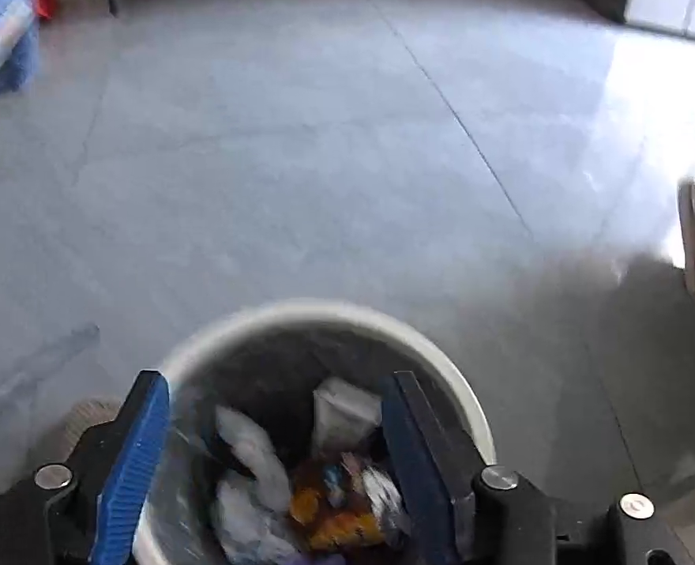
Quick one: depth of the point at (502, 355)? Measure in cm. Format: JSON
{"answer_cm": 62.3}
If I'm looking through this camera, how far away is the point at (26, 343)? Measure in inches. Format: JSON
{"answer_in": 23.3}
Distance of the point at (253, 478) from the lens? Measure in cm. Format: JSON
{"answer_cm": 39.0}
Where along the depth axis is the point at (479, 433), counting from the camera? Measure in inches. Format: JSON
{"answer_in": 11.7}
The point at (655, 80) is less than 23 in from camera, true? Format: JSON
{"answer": false}
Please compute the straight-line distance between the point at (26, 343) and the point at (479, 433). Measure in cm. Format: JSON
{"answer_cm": 62.0}
